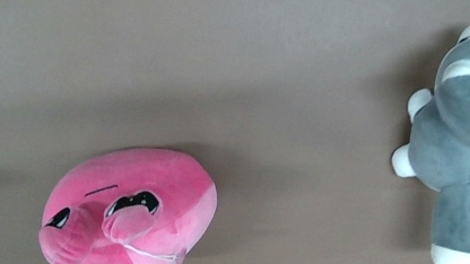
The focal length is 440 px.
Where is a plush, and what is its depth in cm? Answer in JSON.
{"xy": [124, 219], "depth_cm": 36.9}
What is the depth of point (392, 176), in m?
0.561
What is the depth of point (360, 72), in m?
0.536
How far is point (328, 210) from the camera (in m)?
0.571
